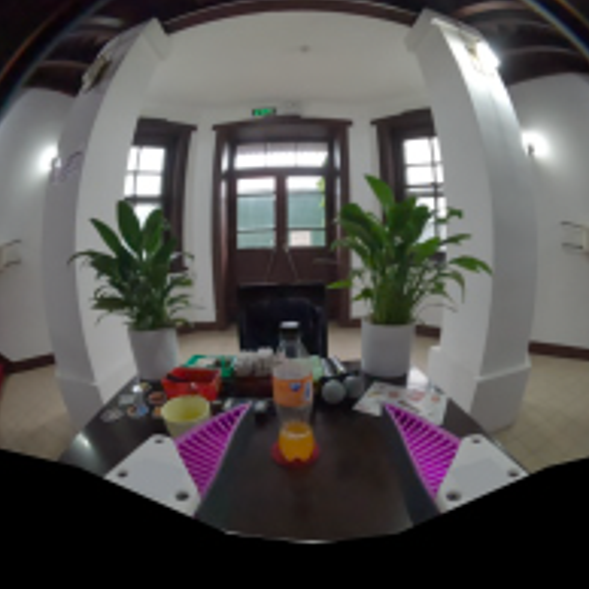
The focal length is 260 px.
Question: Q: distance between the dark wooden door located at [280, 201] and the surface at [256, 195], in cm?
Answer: 37.6 centimetres.

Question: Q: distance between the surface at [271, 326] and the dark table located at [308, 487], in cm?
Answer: 89.2 centimetres.

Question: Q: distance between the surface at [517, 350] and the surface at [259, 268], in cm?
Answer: 339.7 centimetres.

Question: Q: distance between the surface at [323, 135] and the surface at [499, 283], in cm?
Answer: 338.8 centimetres.

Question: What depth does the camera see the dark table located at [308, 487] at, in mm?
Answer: 332 millimetres.

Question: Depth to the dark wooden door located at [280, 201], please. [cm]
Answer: 368.9 centimetres.

